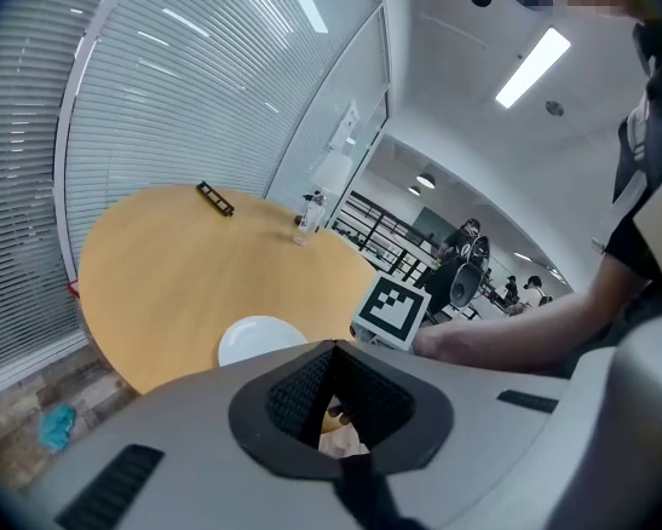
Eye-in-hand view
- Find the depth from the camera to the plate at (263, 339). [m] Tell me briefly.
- Approximately 0.29 m.
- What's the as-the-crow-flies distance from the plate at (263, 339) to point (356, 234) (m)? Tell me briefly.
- Roughly 3.33 m in a straight line.
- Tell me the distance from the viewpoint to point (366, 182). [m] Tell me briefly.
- It's 3.98 m away.
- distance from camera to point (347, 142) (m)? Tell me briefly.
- The camera is 1.69 m from point (347, 142).
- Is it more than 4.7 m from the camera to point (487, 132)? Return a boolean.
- False
